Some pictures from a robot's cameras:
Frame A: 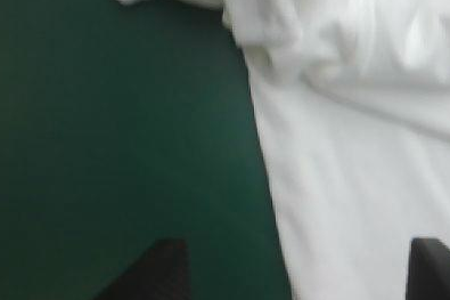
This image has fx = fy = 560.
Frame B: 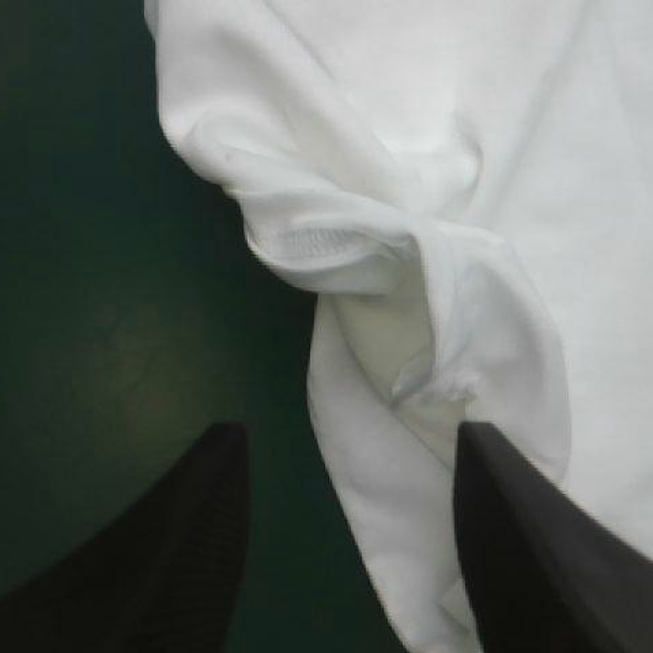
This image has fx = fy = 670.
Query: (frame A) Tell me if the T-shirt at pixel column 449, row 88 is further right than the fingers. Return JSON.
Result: {"value": true}
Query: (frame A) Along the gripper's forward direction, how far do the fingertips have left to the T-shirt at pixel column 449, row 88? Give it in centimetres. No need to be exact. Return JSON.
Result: {"value_cm": 17}
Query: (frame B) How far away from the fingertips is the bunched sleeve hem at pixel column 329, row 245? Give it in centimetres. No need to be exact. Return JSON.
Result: {"value_cm": 5}
